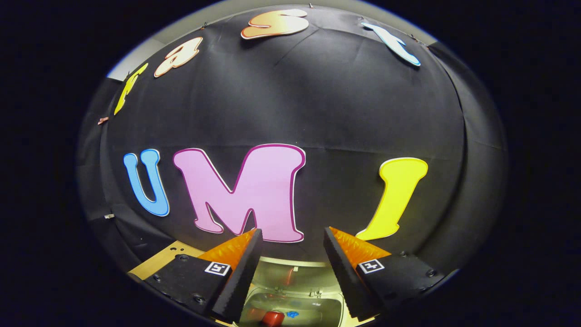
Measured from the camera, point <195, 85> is 253 millimetres away.
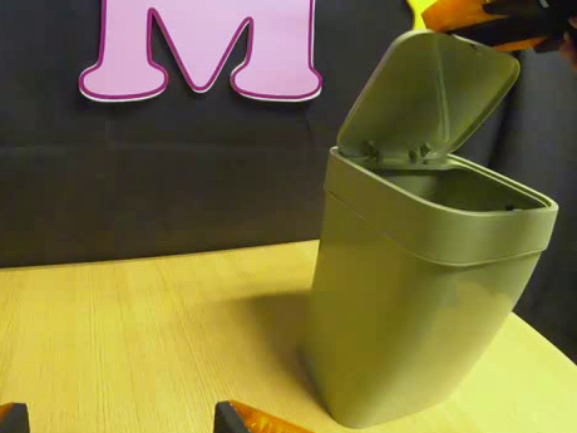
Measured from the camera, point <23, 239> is 494 millimetres away.
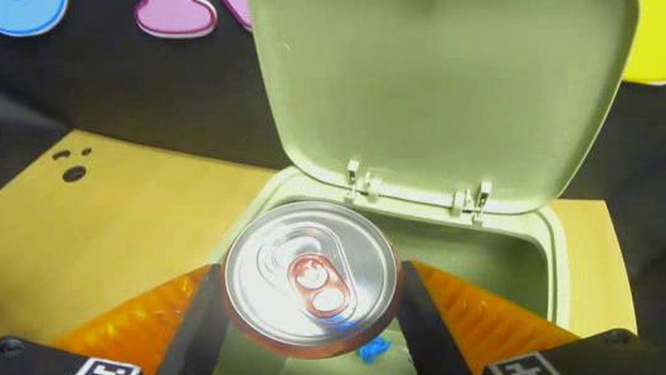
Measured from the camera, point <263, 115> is 534 millimetres away.
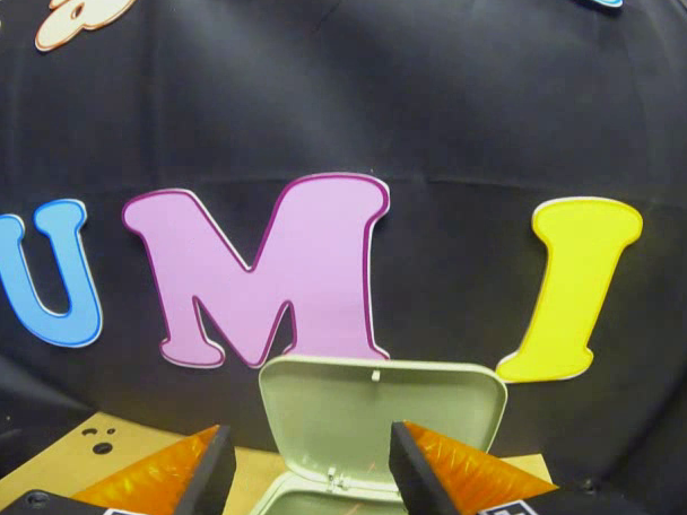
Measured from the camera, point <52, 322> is 496 millimetres away.
